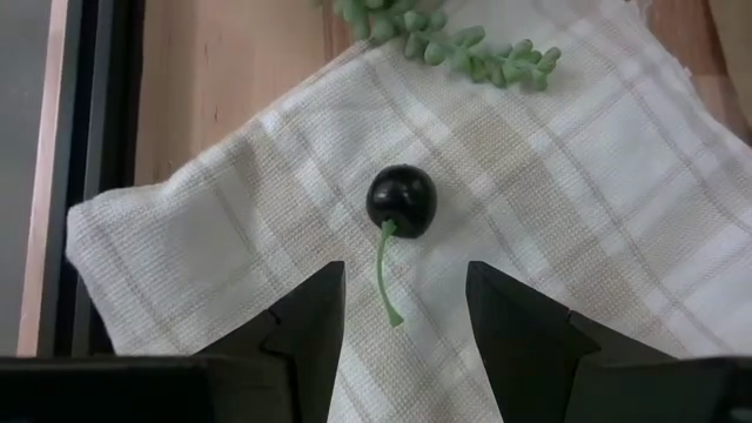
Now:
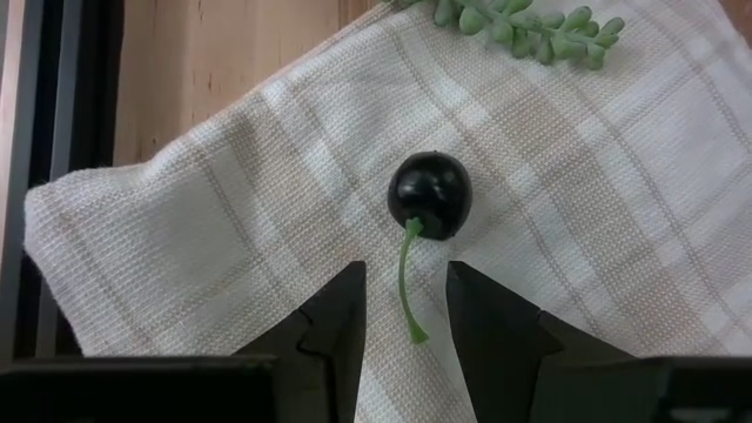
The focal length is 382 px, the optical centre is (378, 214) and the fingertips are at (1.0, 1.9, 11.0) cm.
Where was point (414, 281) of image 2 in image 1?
[391, 275]
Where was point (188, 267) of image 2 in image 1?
[201, 267]
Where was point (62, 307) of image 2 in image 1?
[97, 303]
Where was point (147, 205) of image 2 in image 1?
[166, 216]
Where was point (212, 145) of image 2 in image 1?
[218, 166]
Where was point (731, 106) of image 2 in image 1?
[659, 117]
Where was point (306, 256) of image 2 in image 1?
[299, 257]
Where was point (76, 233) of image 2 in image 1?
[109, 241]
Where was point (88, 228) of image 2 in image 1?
[119, 237]
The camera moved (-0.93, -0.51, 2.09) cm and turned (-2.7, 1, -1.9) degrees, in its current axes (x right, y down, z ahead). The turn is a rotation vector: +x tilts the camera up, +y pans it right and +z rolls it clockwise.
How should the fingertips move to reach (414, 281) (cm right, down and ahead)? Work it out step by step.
Same point in image 1: (391, 275)
Lens distortion: small
Corrected for the turn = (391, 275) rotated by (2.7, -1, 1.9) degrees = (383, 257)
Shift in x = 383 - 414 = -31 px
Pixels from centre = 383 - 378 = 5 px
Depth = (focal length * move right - pixels from centre * move ahead) / shift = (382 * (-0.93) - 5 * 2.09) / (-31) = (-355.26 - 10.45) / (-31) = -365.71 / (-31) = 11.8 cm
Right of the camera = (x - centre x) * depth / focal length = (414 - 378) * 11.8 / 382 = 1.1 cm
Down from the camera = (y - centre y) * depth / focal length = (281 - 214) * 11.8 / 382 = 2.1 cm
Offset = (right, down, depth) - fingertips = (1.1, 2.1, 11.8) - (1.0, 1.9, 11.0) = (0.1, 0.2, 0.8) cm
Between the fingers? maybe
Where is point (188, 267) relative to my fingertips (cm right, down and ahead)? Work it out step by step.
Same point in image 1: (201, 267)
Lens distortion: small
Corrected for the turn = (201, 267) rotated by (2.7, -1, 1.9) degrees = (192, 243)
Shift in y = 243 - 267 = -24 px
Pixels from centre = 243 - 214 = 29 px
Depth = (focal length * move down - pixels from centre * move ahead) / shift = (382 * (-0.51) - 29 * 2.09) / (-24) = (-194.82 - 60.61) / (-24) = -255.43 / (-24) = 10.6 cm
Right of the camera = (x - centre x) * depth / focal length = (188 - 378) * 10.6 / 382 = -5.3 cm
Down from the camera = (y - centre y) * depth / focal length = (267 - 214) * 10.6 / 382 = 1.5 cm
Offset = (right, down, depth) - fingertips = (-5.3, 1.5, 10.6) - (1.0, 1.9, 11.0) = (-6.3, -0.4, -0.4) cm
Between the fingers? no
